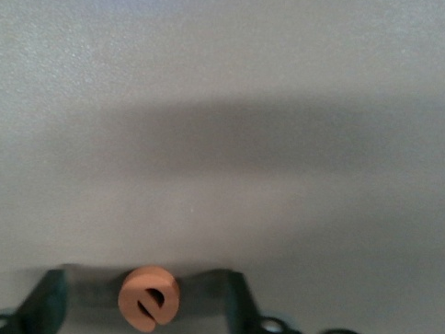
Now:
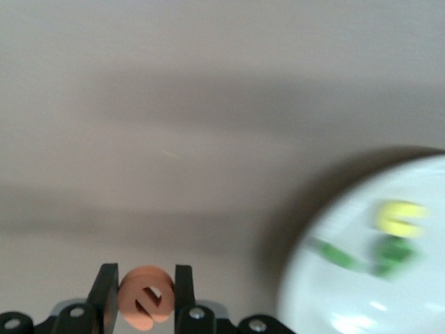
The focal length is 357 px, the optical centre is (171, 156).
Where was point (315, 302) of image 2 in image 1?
out of view
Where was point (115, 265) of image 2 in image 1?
on the gripper
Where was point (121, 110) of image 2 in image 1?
[413, 141]
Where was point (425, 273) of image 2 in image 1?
out of view
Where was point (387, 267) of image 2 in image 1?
out of view
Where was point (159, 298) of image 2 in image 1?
moved
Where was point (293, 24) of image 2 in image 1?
out of view
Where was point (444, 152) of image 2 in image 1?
out of view
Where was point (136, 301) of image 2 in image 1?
moved
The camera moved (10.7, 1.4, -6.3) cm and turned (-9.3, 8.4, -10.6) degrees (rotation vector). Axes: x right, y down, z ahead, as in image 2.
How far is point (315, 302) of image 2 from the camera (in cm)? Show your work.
Same point in image 1: out of view, so can't triangulate
Depth by eye ≈ 26.4 cm
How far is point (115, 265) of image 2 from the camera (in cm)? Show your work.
Same point in image 1: it moves with the camera, so can't triangulate
Depth by eye ≈ 15.6 cm
